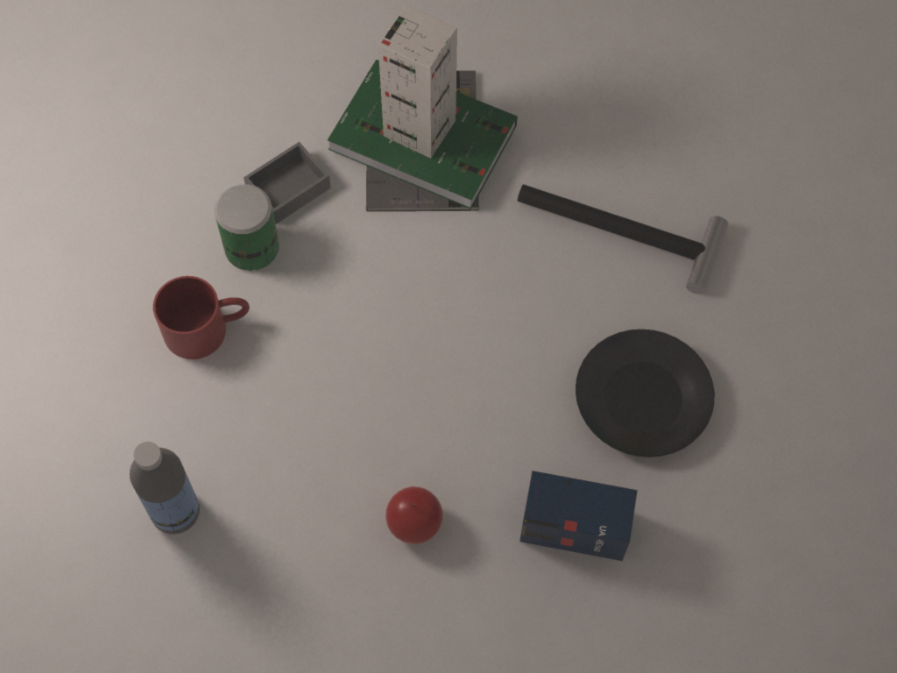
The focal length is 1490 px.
Question: If I'm looking through this camera, how far away is the bottle at (164,488)? Use m.
Answer: 1.72 metres

Question: Check whether the distance from the camera to the hammer at (639,232) exceeds 1.3 metres. Answer yes or no.
Answer: Yes

Question: Which would the camera see as farther away: the tray at (290,180) or the box at (578,515)?
Answer: The tray

Question: how far away is the surface at (562,484) from the camera in this shot
Use m.
Answer: 1.79 metres

Question: Camera distance of the surface at (818,41)? Use m.
Answer: 2.17 metres

Question: Under 0.8 metres from the camera, the surface at (299,513)? Answer yes or no.
Answer: No

